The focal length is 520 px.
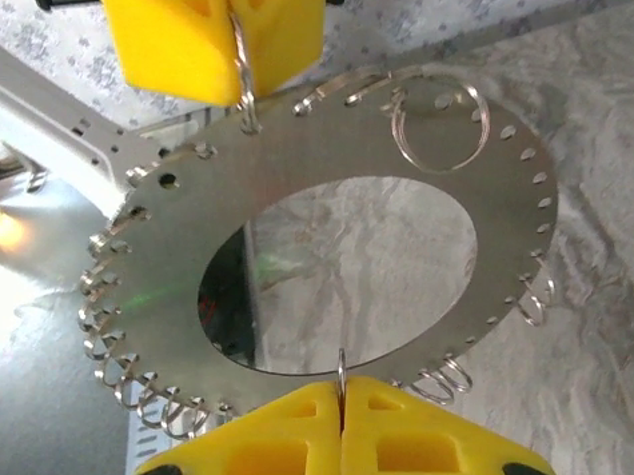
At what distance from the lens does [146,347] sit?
0.470ft

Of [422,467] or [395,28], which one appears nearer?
[422,467]

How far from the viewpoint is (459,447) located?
69mm

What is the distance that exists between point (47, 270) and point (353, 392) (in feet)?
2.03

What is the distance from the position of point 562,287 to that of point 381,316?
159 mm

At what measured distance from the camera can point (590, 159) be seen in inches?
20.57

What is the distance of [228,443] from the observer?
73mm

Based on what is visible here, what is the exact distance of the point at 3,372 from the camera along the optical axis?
537 millimetres

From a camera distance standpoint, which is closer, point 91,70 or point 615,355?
point 615,355

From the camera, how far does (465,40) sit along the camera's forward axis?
2.435 feet

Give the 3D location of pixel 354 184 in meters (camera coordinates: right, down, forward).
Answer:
(0.042, -0.060, 0.583)

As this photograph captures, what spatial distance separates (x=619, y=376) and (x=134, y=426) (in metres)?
0.40

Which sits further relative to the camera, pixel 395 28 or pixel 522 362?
pixel 395 28

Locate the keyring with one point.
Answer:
(494,224)

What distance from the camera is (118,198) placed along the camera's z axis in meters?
0.41

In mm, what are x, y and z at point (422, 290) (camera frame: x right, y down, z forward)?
(97, 48, 478)

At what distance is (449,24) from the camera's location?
28.33 inches

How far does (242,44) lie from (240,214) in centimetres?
4.0
